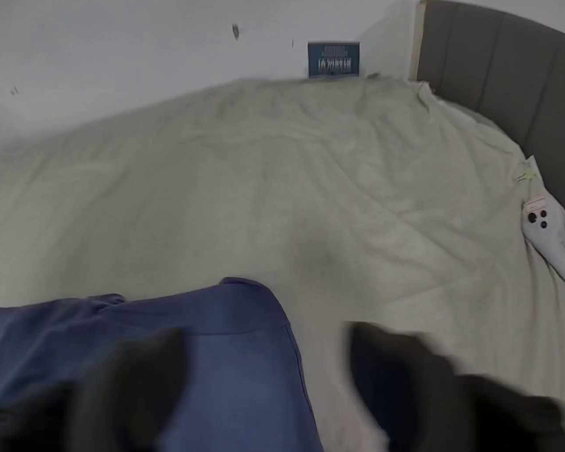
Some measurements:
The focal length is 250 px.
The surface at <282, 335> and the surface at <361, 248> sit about 0.120 meters from each other.
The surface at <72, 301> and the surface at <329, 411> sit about 0.300 meters from each other.
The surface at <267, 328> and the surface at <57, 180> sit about 0.571 meters from each other.
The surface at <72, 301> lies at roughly 0.223 meters from the camera.
